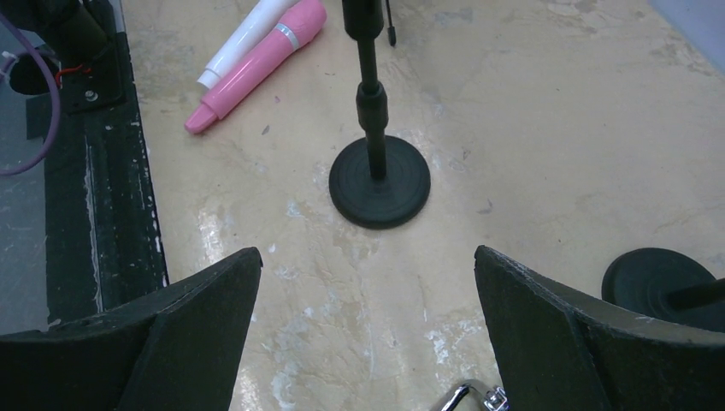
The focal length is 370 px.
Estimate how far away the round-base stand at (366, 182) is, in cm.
39.9
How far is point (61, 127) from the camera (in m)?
0.449
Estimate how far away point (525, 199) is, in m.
0.402
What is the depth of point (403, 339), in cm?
34.7
